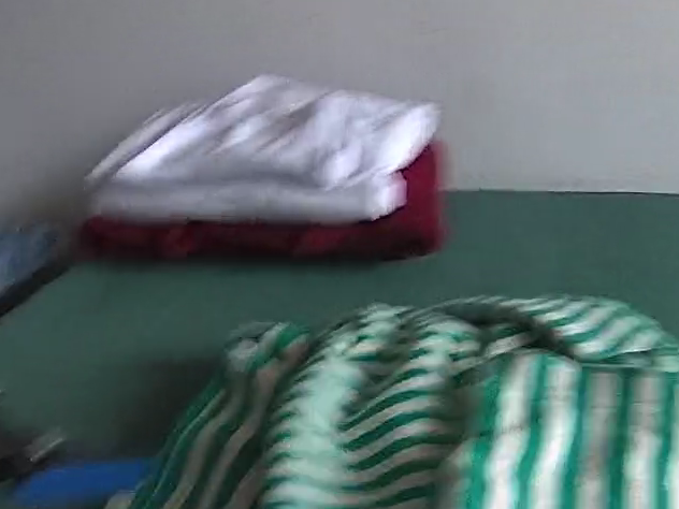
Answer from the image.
Work out how far the white garment at (x=278, y=149) is from the camera's viewpoint.
Answer: 50.6 centimetres.
Next: overall length of the white garment at (x=278, y=149).
Answer: 22.1 centimetres.
